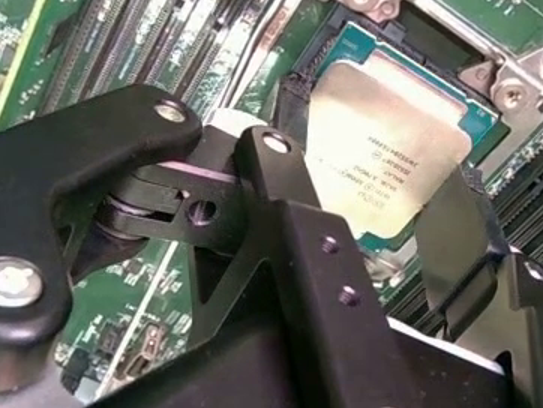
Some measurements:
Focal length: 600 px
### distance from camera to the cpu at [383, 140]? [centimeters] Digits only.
14.8

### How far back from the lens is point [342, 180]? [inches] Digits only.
6.1

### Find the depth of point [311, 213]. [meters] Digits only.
0.092

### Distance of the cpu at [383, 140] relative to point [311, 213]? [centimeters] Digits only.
6.3

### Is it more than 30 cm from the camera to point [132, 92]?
No

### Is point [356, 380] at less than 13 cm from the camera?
Yes

